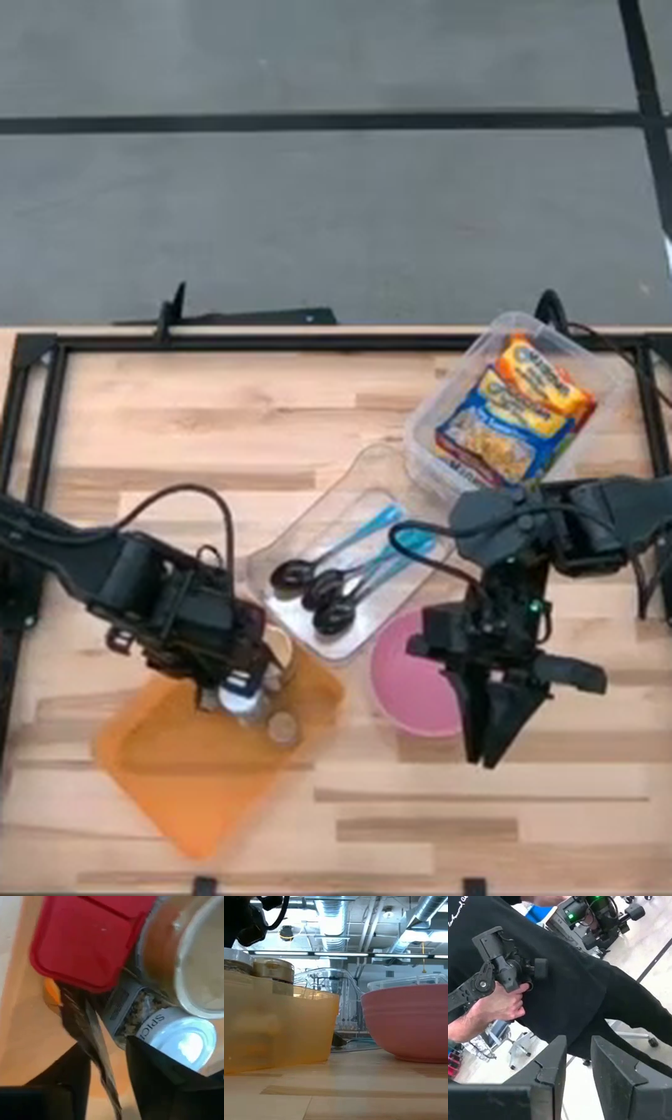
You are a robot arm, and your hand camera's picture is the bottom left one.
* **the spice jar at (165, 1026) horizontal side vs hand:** right
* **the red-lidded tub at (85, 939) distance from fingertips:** 56 mm
